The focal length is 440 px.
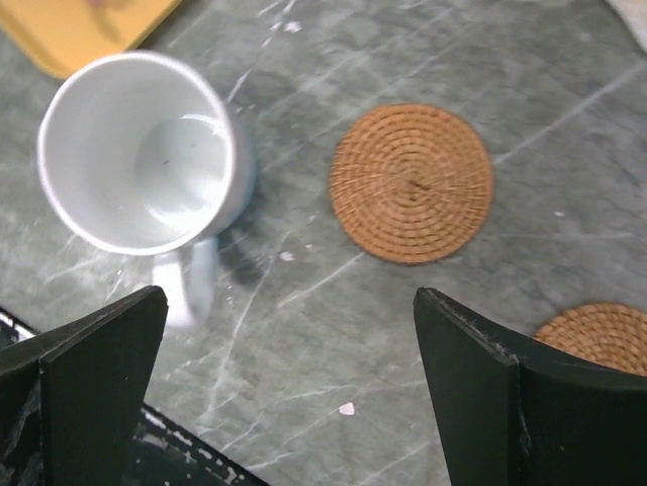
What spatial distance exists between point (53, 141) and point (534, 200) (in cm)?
26.8

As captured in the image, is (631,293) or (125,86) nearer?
(125,86)

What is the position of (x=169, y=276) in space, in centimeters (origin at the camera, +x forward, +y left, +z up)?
(20.1, 7.2, -1.6)

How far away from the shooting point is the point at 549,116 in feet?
0.899

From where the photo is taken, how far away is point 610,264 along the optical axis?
28.1 centimetres

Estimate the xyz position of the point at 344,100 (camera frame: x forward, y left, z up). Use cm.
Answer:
(27.3, -1.2, 8.8)

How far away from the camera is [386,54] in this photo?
0.271m

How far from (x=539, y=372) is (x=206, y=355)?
9.69 inches

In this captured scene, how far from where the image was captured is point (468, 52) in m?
0.271

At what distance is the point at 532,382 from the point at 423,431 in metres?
0.240

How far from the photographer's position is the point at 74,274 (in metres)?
0.280

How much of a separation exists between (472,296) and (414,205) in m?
0.069

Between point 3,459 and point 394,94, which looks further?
point 394,94

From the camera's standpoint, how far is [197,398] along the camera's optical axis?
28.6cm

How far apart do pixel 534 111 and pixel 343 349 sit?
19.0cm

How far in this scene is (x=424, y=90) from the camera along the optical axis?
0.272 m

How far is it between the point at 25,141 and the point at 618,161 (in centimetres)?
37.5

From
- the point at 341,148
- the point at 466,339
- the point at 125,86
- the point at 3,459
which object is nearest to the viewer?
the point at 3,459

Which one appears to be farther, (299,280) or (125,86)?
(299,280)

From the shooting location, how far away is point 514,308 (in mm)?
282

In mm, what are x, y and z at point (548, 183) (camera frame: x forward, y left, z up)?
(277, -139, 37)

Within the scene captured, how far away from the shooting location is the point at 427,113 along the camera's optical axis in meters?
0.270

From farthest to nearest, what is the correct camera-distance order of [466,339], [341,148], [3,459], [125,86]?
[341,148]
[125,86]
[466,339]
[3,459]
